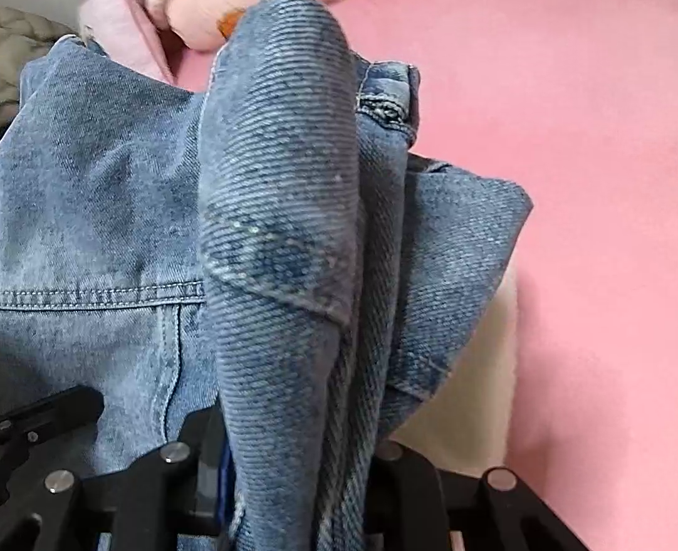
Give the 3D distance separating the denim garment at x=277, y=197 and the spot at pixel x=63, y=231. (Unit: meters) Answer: Roughly 0.128 m.
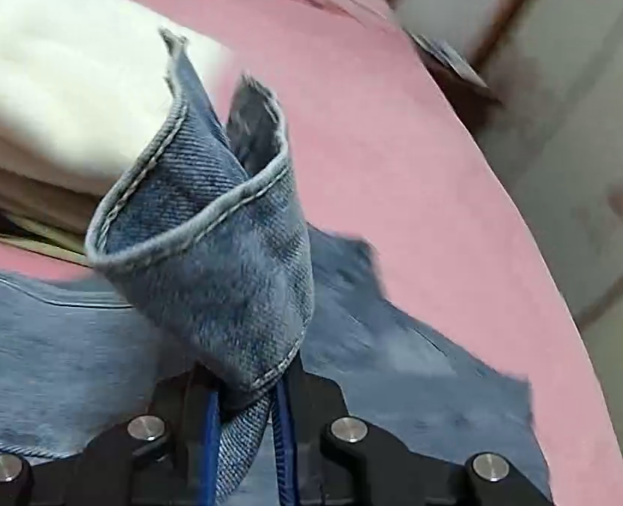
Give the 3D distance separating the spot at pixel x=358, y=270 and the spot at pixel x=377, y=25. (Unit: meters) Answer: Roughly 1.246 m.
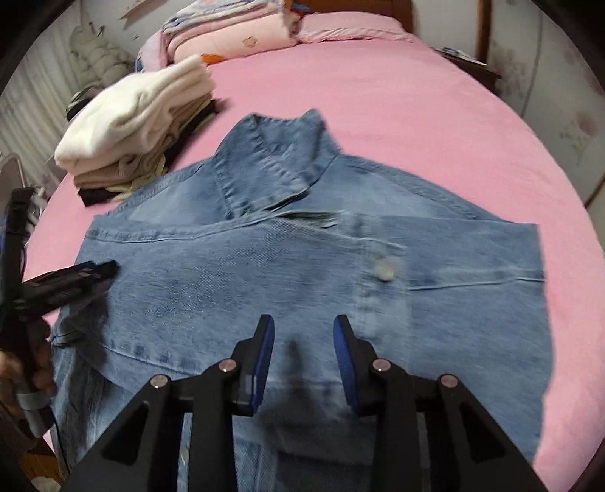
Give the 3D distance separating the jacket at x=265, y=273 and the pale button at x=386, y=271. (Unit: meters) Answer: Roughly 0.091 m.
